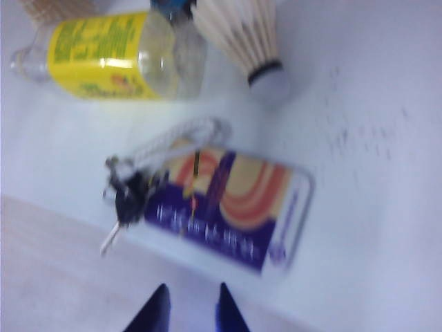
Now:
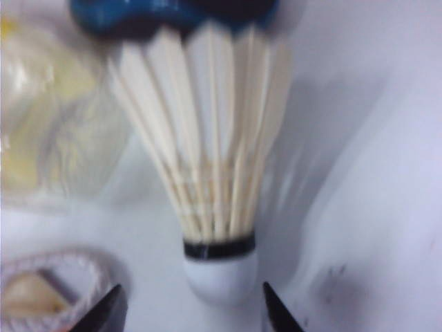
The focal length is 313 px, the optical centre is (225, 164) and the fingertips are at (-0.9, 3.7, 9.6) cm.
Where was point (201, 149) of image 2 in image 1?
[241, 21]
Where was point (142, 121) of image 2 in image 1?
[213, 22]
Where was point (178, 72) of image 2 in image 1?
out of view
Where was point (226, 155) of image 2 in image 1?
[254, 19]
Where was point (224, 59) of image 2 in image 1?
out of view
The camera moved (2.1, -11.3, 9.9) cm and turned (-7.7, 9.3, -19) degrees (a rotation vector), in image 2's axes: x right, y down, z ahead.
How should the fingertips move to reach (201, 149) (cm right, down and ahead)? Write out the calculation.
In image 1: (241, 21)
Lens distortion: small
With the camera's turn undone = (241, 21) rotated by (7.7, -9.3, 19) degrees = (246, -26)
Parallax in y = -26 - 149 = -175 px
Pixels from centre = -26 - 164 = -190 px
Depth = (focal length · move down - pixels from centre · move ahead) / parallax = (313 · (-11.3) - (-190) · 9.9) / (-175) = (-3536.9 - (-1881)) / (-175) = -1655.9 / (-175) = 9.5 cm
Right of the camera = (x - centre x) · depth / focal length = (201 - 225) · 9.5 / 313 = -0.7 cm
Down from the camera = (y - centre y) · depth / focal length = (149 - 164) · 9.5 / 313 = -0.5 cm
Offset = (right, down, depth) - fingertips = (-0.7, -0.5, 9.5) - (-0.9, 3.7, 9.6) = (0.2, -4.2, -0.1) cm
Between the fingers? no
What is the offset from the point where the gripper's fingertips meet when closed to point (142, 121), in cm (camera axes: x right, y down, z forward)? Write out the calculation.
In image 1: (213, 22)
Lens distortion: small
With the camera's turn undone = (213, 22) rotated by (7.7, -9.3, 19) degrees = (218, -37)
Parallax in y = -37 - 121 = -158 px
Pixels from centre = -37 - 164 = -201 px
Depth = (focal length · move down - pixels from centre · move ahead) / parallax = (313 · (-11.3) - (-201) · 9.9) / (-158) = (-3536.9 - (-1989.9)) / (-158) = -1547 / (-158) = 9.8 cm
Right of the camera = (x - centre x) · depth / focal length = (142 - 225) · 9.8 / 313 = -2.6 cm
Down from the camera = (y - centre y) · depth / focal length = (121 - 164) · 9.8 / 313 = -1.3 cm
Offset = (right, down, depth) - fingertips = (-2.6, -1.3, 9.8) - (-0.9, 3.7, 9.6) = (-1.7, -5.0, 0.2) cm
Between the fingers? no
